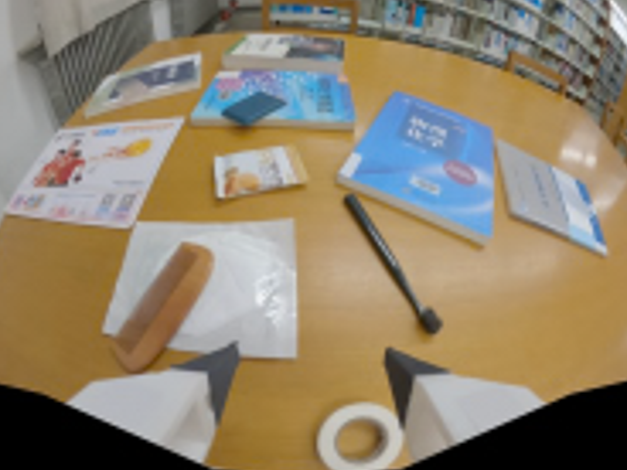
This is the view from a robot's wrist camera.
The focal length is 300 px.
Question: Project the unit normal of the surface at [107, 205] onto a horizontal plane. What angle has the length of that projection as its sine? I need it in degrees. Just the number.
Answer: 0

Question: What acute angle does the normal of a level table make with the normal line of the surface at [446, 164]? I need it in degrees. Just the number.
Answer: 1

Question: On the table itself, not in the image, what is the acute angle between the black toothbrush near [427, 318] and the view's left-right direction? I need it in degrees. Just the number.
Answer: 67

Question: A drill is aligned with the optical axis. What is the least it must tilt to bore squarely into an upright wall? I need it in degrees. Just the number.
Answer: 54

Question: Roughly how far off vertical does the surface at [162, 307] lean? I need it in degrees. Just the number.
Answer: 88

